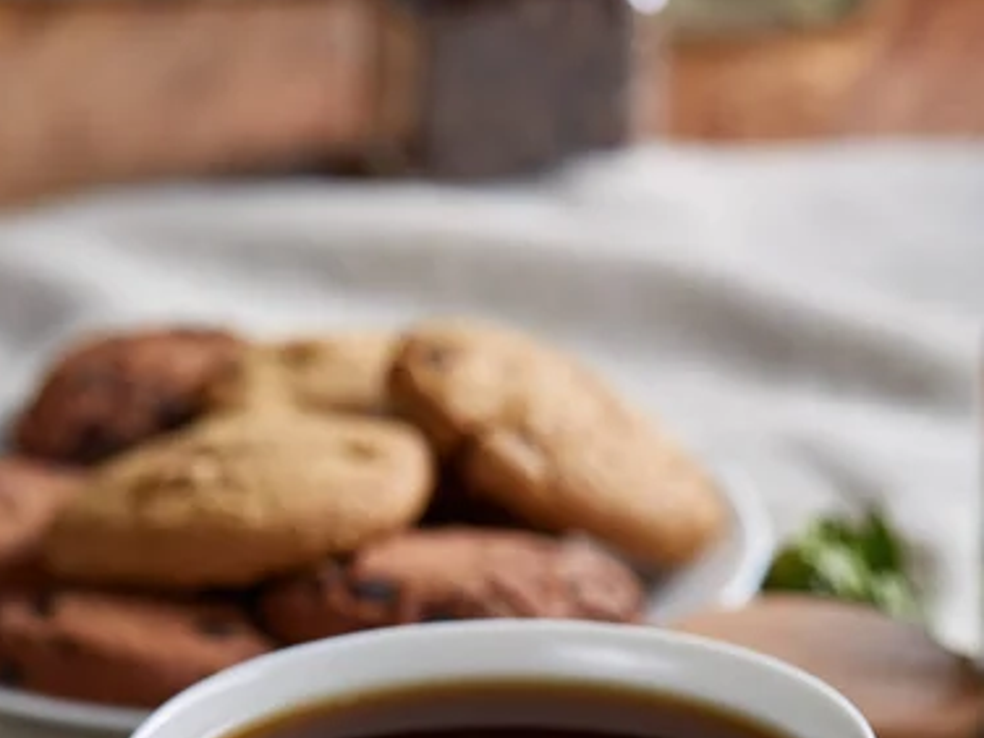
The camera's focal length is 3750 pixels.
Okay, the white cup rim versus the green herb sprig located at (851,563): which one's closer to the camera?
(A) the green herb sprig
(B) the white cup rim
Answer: (B)
